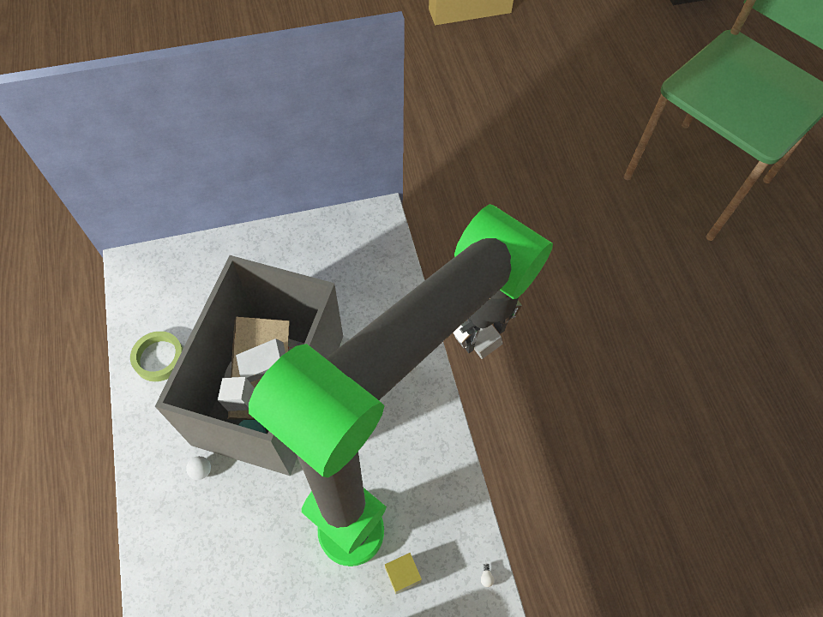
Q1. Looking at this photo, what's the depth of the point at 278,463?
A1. 121.0 centimetres.

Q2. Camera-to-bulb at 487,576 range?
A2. 118.3 centimetres.

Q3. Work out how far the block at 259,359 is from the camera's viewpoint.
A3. 117.8 centimetres.

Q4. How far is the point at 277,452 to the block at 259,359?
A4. 16.1 centimetres.

